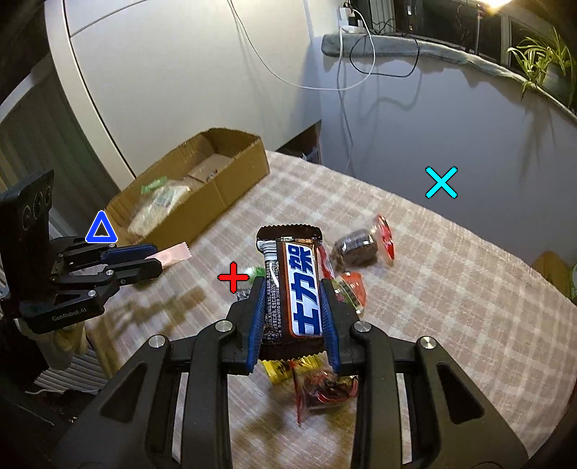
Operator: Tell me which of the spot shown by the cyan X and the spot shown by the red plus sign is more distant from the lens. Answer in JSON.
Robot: {"value": "spot shown by the cyan X"}
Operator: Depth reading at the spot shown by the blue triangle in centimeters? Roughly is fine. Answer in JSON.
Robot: {"value_cm": 42}
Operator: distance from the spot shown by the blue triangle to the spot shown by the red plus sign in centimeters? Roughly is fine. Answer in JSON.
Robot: {"value_cm": 47}
